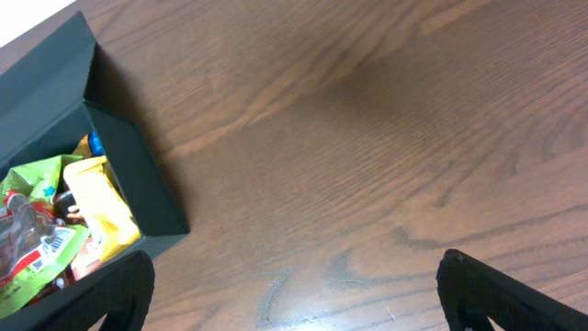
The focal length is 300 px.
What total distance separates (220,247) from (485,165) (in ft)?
0.980

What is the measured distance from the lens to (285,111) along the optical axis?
36.1 cm

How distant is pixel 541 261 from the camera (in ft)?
0.892

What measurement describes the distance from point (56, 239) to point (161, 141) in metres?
0.158

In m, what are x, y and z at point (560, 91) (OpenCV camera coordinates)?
(0.269, -0.072, 0.294)

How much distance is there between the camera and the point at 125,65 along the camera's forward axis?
43.6cm

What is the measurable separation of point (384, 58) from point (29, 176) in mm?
425

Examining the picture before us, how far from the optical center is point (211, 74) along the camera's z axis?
39.6 cm

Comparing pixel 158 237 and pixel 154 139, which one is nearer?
pixel 158 237

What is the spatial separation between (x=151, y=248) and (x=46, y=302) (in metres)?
0.292

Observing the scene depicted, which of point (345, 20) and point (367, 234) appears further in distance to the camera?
point (345, 20)

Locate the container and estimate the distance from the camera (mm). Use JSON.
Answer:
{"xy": [129, 175], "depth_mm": 333}

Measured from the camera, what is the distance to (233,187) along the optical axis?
0.359 m

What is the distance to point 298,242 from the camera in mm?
328

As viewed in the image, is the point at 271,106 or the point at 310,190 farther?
the point at 271,106

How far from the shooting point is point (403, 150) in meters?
0.320

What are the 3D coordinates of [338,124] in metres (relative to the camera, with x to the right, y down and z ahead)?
(0.054, -0.045, 0.342)

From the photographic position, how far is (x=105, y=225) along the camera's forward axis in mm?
306
